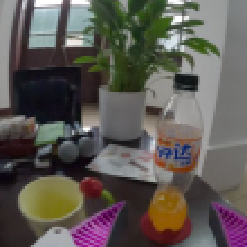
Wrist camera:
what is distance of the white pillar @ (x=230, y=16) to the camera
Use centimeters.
90.0 centimeters

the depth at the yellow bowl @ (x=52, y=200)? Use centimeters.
27.1 centimeters

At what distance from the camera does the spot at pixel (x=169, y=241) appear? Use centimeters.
25.7 centimeters

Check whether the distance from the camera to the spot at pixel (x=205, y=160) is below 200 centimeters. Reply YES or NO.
YES

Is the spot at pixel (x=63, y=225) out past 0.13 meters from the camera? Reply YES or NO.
YES

